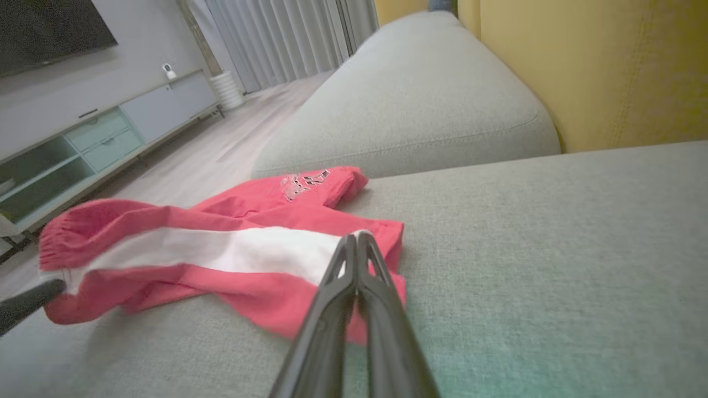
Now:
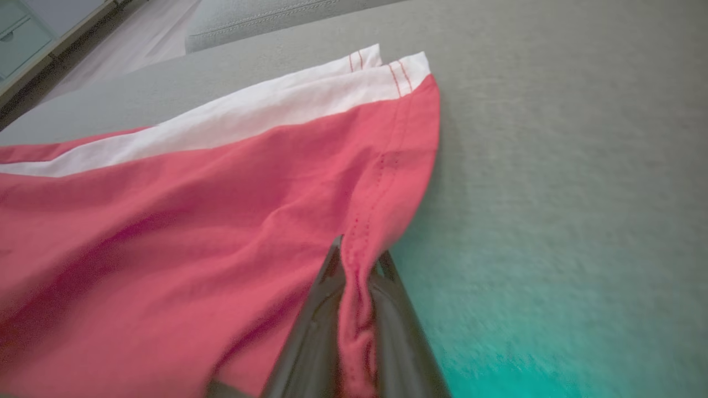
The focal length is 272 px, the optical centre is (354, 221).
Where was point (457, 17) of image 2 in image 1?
[517, 218]
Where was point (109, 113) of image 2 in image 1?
hidden
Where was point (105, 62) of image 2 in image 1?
[180, 165]
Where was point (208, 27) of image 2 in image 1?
[273, 167]
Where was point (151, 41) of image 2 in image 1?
[221, 151]
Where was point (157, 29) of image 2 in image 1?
[227, 142]
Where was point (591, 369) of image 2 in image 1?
out of view
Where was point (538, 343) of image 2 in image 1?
out of view
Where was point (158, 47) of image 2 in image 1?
[225, 157]
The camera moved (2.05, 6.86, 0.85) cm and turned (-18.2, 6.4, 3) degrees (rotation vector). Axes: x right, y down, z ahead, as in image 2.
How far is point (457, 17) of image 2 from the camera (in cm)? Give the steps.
Match in image 1: (517, 218)
Lens distortion: small
Corrected for the turn = (517, 218) rotated by (18.2, -6.4, -3) degrees = (483, 123)
Shift in y = 123 - 17 = 106 px
Pixels from centre = 123 - 221 = -98 px
Depth = (focal length * move down - pixels from centre * move ahead) / shift = (272 * 6.86 - (-98) * 0.85) / 106 = (1865.92 - (-83.3)) / 106 = 1949.22 / 106 = 18.4 cm
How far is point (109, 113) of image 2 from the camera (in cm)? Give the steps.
Match in image 1: hidden, so can't triangulate
Depth by eye ~ 23.3 cm
